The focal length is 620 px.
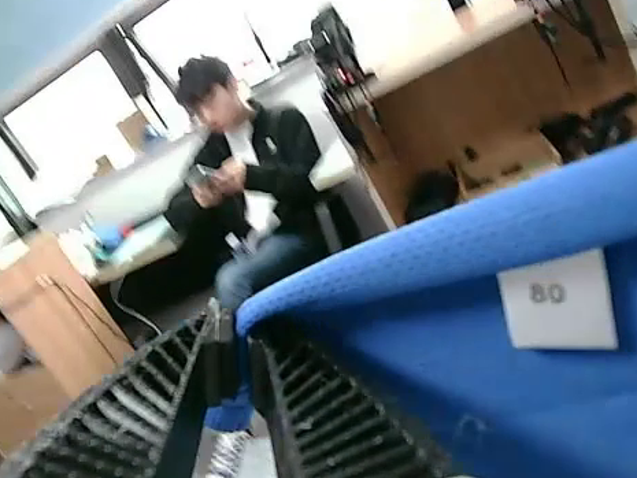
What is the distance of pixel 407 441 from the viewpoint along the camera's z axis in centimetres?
9.1

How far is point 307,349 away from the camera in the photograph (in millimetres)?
115

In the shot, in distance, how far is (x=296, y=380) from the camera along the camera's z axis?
10.6cm

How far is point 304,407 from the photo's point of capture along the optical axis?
99 millimetres

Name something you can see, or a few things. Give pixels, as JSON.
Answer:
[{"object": "white size tag", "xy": [558, 299]}]

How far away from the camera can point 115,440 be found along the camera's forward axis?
0.089 meters

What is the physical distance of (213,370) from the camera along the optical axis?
119mm

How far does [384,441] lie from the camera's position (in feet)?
0.301

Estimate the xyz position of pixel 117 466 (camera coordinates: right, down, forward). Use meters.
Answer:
(-0.028, 0.031, 0.085)

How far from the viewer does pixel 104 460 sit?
0.085 metres
